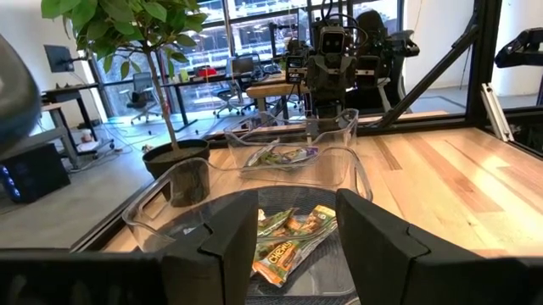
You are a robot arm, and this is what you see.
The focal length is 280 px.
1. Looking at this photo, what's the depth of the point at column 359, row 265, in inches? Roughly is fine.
The range from the camera to the point at column 359, row 265 is 3 inches.
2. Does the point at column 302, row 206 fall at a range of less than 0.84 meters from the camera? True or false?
true
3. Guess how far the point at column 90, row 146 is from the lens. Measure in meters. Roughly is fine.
In camera coordinates, the point at column 90, row 146 has a depth of 3.86 meters.
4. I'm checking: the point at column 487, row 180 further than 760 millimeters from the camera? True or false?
false
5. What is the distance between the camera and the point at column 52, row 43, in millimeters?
The camera is separated from the point at column 52, row 43 by 3570 millimeters.
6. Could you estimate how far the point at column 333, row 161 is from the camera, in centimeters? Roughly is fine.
Along the camera's viewing axis, the point at column 333, row 161 is 60 centimeters out.
